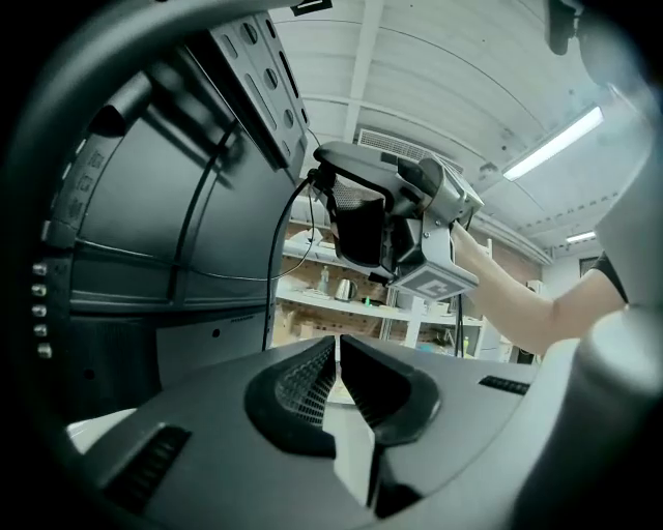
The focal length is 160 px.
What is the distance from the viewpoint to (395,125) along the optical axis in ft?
4.258

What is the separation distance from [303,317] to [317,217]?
121.3 cm

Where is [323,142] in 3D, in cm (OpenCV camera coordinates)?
(-11.1, -151.7, 171.3)

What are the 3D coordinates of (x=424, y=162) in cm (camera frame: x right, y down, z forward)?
(9.1, -9.9, 12.7)

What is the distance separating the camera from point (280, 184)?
0.350 m

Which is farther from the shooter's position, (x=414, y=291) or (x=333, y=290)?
(x=333, y=290)

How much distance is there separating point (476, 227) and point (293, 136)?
3.035m

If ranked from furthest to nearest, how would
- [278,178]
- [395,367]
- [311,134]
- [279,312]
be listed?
[311,134], [279,312], [278,178], [395,367]

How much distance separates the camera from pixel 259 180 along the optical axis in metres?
0.274

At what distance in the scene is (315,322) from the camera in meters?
1.867

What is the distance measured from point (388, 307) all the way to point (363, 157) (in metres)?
1.528

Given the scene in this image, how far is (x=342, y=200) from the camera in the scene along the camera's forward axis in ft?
0.505

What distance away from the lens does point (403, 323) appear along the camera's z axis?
1.921m

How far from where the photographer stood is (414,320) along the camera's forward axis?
1273 mm

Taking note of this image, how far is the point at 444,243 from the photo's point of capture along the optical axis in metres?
0.110

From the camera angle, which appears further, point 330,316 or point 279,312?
point 330,316

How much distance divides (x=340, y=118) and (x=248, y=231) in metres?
1.833

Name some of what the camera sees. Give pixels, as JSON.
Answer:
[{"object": "cable", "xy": [271, 252]}]
